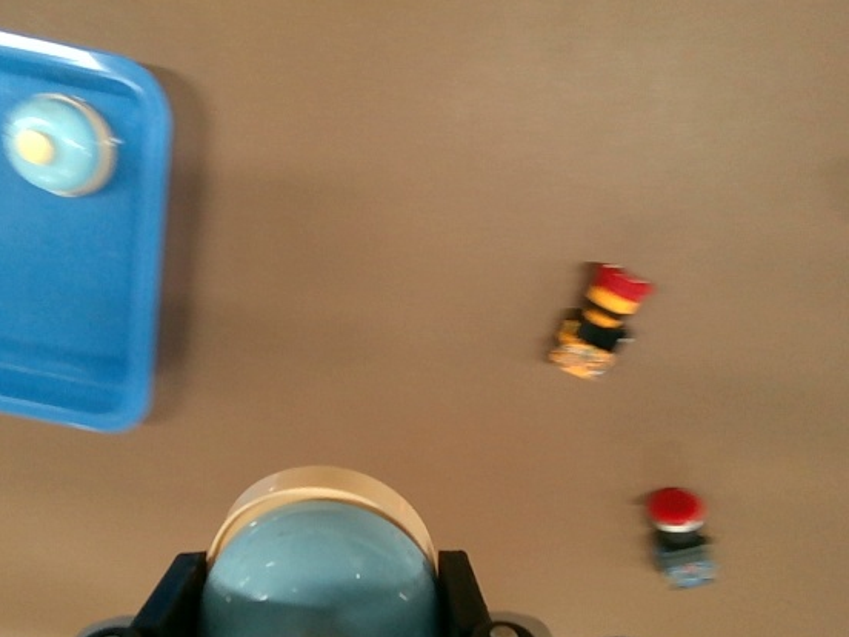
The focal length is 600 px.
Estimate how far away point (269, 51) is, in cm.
38.1
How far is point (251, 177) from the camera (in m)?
0.41
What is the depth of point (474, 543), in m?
0.50
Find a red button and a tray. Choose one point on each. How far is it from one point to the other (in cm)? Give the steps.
Red button: at (675, 510), depth ≈ 45.8 cm
Tray: at (13, 291), depth ≈ 44.5 cm
Offset in the image plane ≈ 53.3 cm
Depth offset = 45.8 − 44.5 = 1.3 cm
Straight-line distance = √(offset in the image plane² + depth offset²) = √(53.3² + 1.3²) = 53.3 cm
